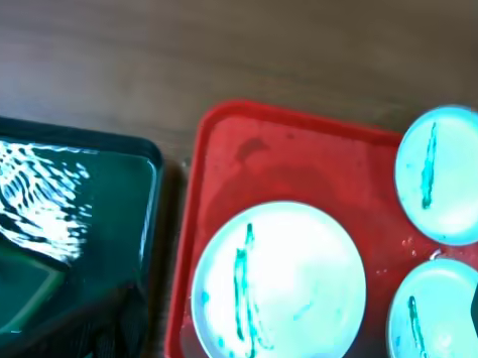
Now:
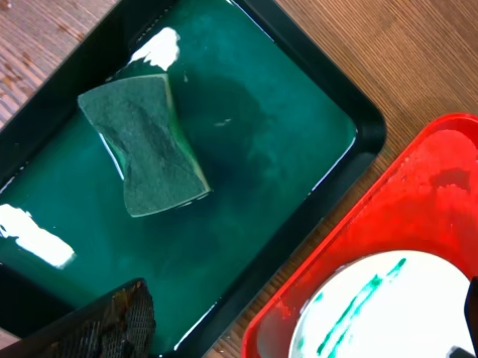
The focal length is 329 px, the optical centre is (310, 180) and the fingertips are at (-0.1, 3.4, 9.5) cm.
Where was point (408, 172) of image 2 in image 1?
[215, 164]
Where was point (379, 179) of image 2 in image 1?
[191, 181]
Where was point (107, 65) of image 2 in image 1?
out of view
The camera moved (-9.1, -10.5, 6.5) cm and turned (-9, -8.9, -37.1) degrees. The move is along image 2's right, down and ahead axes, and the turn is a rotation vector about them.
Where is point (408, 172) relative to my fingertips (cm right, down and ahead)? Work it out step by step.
In image 1: (215, 164)
Lens distortion: small
With the camera's turn undone = (215, 164) rotated by (9, 8.9, 37.1) degrees = (308, 77)
Shift in x = 308 - 408 = -100 px
Pixels from centre = 308 - 310 = -2 px
Depth = (focal length · move right - pixels from centre · move ahead) / shift = (329 · (-9.1) - (-2) · 6.5) / (-100) = (-2993.9 - (-13)) / (-100) = -2980.9 / (-100) = 29.8 cm
Right of the camera = (x - centre x) · depth / focal length = (408 - 310) · 29.8 / 329 = 8.9 cm
Down from the camera = (y - centre y) · depth / focal length = (172 - 180) · 29.8 / 329 = -0.7 cm
From the fingertips = (right, down, depth) - fingertips = (8.9, -0.7, 29.8) - (-0.1, 3.4, 9.5) = (9.0, -4.1, 20.3) cm
If I closed now, would that point be between the fingertips? no
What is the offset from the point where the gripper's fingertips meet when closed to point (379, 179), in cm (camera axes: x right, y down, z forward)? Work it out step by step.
In image 1: (191, 181)
Lens distortion: small
With the camera's turn undone = (191, 181) rotated by (9, 8.9, 37.1) degrees = (279, 78)
Shift in y = 78 - 179 = -101 px
Pixels from centre = 78 - 180 = -102 px
Depth = (focal length · move down - pixels from centre · move ahead) / shift = (329 · (-10.5) - (-102) · 6.5) / (-101) = (-3454.5 - (-663)) / (-101) = -2791.5 / (-101) = 27.6 cm
Right of the camera = (x - centre x) · depth / focal length = (379 - 310) · 27.6 / 329 = 5.8 cm
Down from the camera = (y - centre y) · depth / focal length = (179 - 180) · 27.6 / 329 = -0.1 cm
From the fingertips = (right, down, depth) - fingertips = (5.8, -0.1, 27.6) - (-0.1, 3.4, 9.5) = (5.9, -3.5, 18.1) cm
If I closed now, would that point be between the fingertips? no
